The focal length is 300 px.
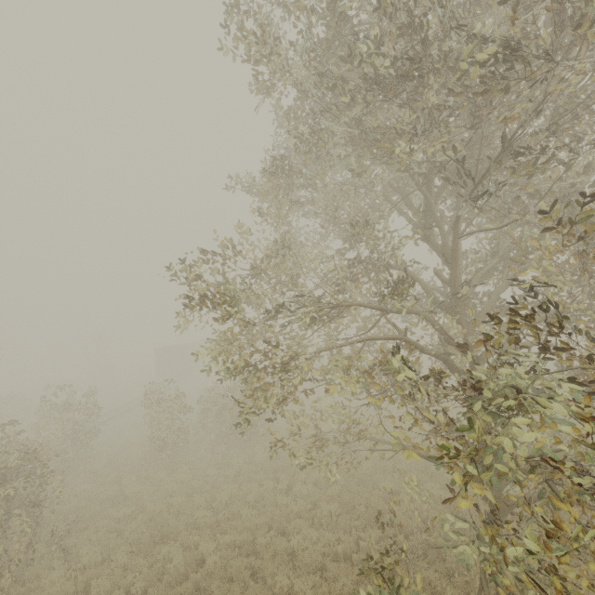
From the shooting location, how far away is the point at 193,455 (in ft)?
53.0

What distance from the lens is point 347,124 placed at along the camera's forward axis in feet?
19.6

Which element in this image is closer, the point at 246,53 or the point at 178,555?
the point at 246,53

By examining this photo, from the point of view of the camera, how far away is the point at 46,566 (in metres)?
8.84

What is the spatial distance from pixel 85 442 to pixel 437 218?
1919 centimetres

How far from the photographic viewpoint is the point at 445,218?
26.9ft

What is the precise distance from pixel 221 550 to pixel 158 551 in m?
2.04

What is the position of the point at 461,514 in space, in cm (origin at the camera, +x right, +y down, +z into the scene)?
(534, 706, 968)

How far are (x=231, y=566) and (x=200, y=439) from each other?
11206 millimetres

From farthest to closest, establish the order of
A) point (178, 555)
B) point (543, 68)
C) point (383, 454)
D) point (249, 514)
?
1. point (249, 514)
2. point (178, 555)
3. point (383, 454)
4. point (543, 68)

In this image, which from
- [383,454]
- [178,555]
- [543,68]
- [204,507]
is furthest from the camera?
[204,507]

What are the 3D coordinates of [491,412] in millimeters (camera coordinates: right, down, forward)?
(2418, 1432, 3711)

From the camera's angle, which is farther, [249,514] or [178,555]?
[249,514]

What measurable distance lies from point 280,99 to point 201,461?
600 inches

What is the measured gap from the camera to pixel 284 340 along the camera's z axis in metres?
7.16

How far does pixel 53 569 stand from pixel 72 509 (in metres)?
3.06

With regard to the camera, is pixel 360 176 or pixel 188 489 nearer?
pixel 360 176

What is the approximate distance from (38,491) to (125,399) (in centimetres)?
2582

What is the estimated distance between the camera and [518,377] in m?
3.99

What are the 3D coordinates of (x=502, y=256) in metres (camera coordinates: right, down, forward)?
(5.51, -1.11, 7.99)

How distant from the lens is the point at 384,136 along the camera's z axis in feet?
17.0
